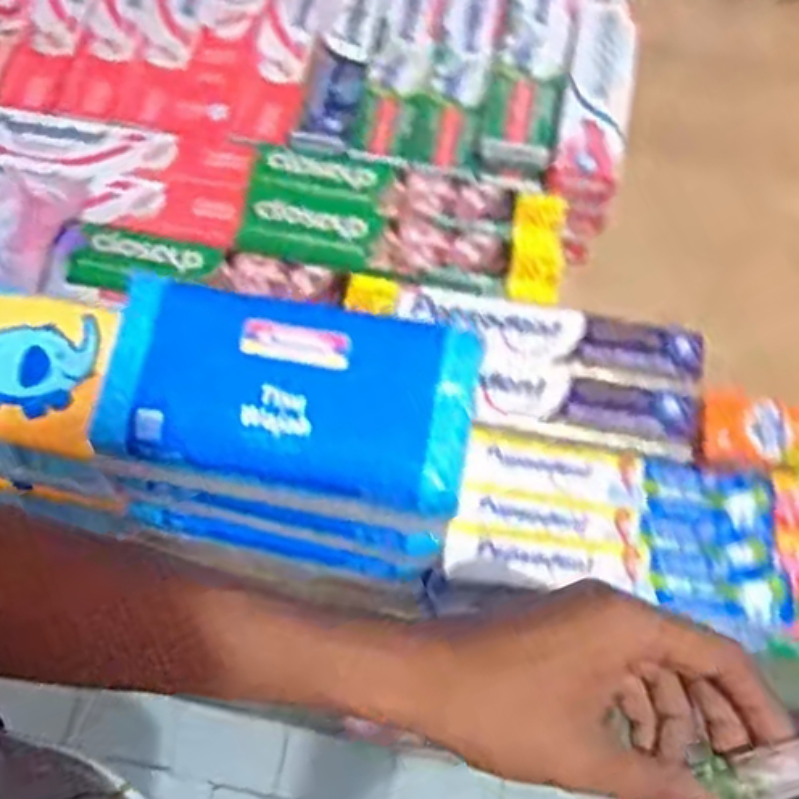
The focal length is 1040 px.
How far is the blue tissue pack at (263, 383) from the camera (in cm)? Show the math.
Edges: (108, 366), (471, 429)
Physical size ≈ 19.1 cm
Size in the image = √((471 - 108)² + (429 - 366)²) = 368 px
Distance from the camera = focal length × physical size / size in the image = 1040 × 19.1 / 368 = 54.0 cm
